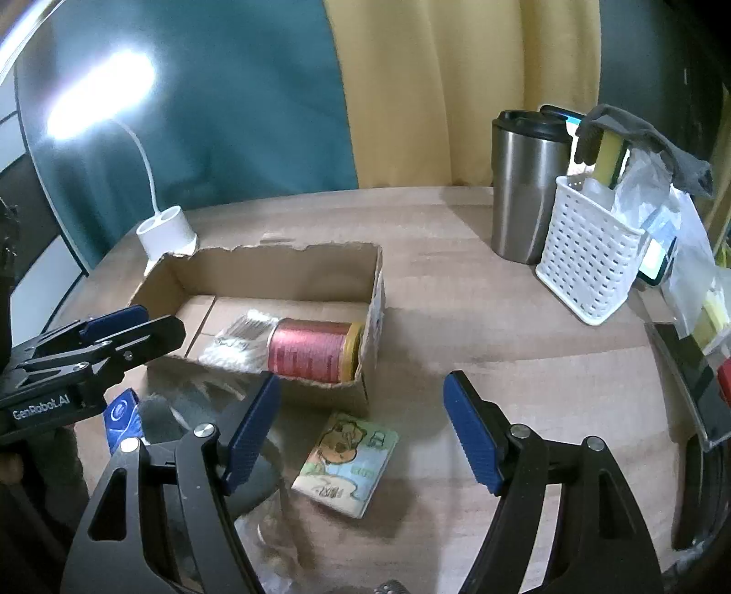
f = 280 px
From the camera's point of view, is the point at (314, 161) or the cartoon packet at pixel (347, 462) farther away? -> The point at (314, 161)
What's the distance from my viewpoint to the point at (509, 214)? -> About 26.4 cm
which of the point at (223, 374) and the point at (188, 251) does the camera see from farther away -> The point at (188, 251)
